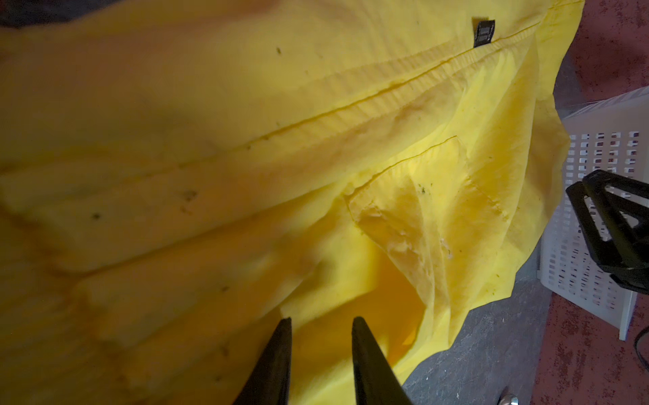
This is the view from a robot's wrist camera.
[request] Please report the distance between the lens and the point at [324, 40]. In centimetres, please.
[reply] About 8.9 cm from the camera.
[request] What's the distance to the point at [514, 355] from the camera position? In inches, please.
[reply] The camera is 16.0 in from the point at [514, 355].
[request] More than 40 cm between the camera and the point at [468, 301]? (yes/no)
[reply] no
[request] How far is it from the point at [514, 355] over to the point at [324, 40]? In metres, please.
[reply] Looks like 0.564 m.
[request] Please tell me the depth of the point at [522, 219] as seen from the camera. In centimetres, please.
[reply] The camera is 25.3 cm from the point at [522, 219].
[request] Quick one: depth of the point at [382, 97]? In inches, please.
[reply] About 4.2 in.
